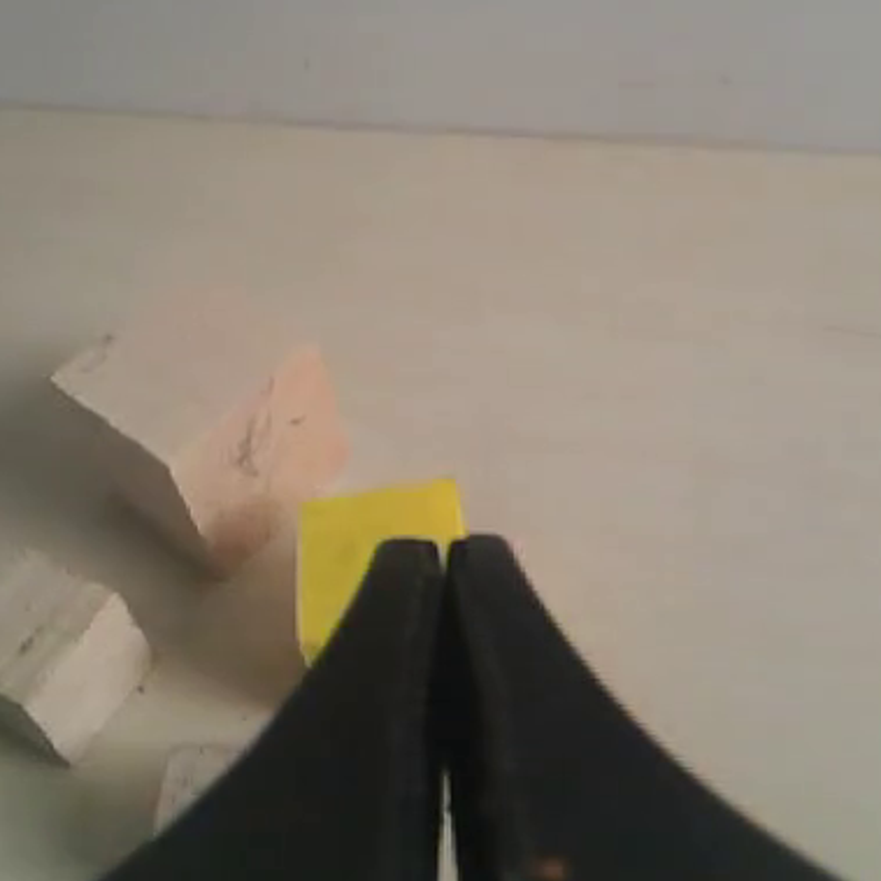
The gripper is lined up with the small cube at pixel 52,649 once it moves 5.2 in left and 7.2 in down.
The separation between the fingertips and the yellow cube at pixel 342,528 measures 11.7 in.
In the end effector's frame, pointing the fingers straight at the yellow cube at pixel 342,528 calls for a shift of 1.2 in left and 5.8 in down.
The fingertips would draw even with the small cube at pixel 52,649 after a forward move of 9.4 in.
